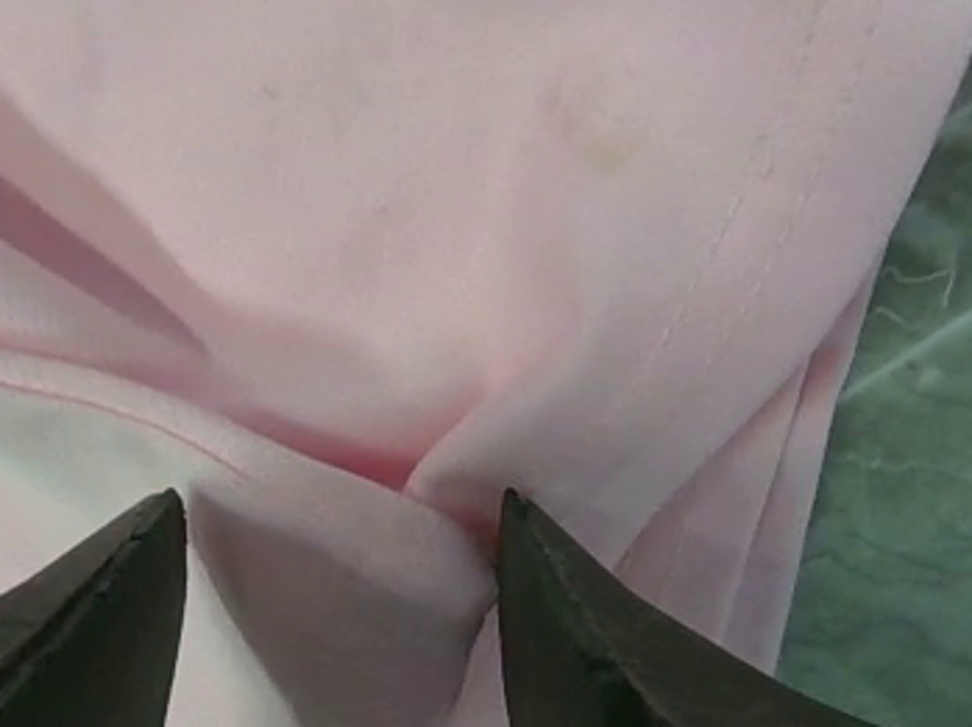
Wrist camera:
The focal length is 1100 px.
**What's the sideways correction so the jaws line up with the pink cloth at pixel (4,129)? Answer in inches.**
The side-to-side move that centers the gripper on the pink cloth at pixel (4,129) is 2 in left.

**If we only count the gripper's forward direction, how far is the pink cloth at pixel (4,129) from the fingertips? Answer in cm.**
Along where the gripper points, the separation between its tips and the pink cloth at pixel (4,129) is 6 cm.

